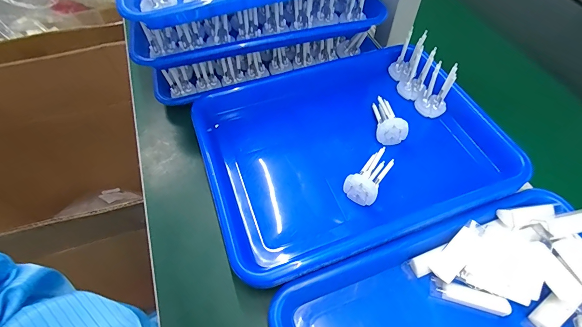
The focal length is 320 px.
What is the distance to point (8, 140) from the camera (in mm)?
728

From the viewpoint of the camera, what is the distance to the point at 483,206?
333mm

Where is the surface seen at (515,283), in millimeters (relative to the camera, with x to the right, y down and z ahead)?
(211, 113, 298)

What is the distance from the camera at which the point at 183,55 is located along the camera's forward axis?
383mm

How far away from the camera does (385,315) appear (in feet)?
0.99

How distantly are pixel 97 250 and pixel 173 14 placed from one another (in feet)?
1.52

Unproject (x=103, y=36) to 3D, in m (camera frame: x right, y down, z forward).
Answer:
(-0.362, -0.246, 0.613)

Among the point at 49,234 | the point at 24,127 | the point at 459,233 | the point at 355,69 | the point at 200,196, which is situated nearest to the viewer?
the point at 459,233

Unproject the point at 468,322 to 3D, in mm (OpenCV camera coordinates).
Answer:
(166, 149, 296)

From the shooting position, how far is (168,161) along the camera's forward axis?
416 mm

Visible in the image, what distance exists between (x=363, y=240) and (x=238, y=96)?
0.784ft

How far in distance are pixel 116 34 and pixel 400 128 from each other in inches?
22.53

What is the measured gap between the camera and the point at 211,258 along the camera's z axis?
13.23 inches

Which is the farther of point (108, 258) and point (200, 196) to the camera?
point (108, 258)

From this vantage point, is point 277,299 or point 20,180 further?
point 20,180

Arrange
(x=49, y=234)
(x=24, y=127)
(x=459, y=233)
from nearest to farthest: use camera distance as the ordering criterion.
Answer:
(x=459, y=233), (x=49, y=234), (x=24, y=127)

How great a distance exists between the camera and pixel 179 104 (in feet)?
1.44

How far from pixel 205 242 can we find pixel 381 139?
237 millimetres

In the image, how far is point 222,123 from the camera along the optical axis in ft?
1.34

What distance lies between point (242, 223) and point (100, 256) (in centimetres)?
40.6

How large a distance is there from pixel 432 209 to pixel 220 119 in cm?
27.3

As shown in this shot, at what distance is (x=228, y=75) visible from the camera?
18.09 inches

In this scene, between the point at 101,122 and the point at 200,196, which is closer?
the point at 200,196
